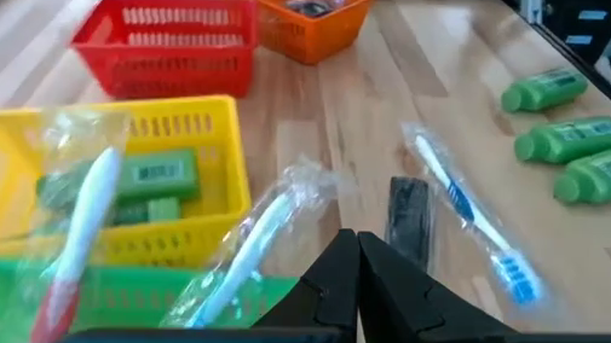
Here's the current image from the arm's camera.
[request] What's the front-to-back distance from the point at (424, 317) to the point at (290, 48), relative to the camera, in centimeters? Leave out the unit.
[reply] 37.0
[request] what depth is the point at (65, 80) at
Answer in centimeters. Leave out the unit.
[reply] 39.3
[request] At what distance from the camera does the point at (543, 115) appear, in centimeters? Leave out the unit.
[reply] 38.1
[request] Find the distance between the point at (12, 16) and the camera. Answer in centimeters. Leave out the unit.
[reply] 49.5
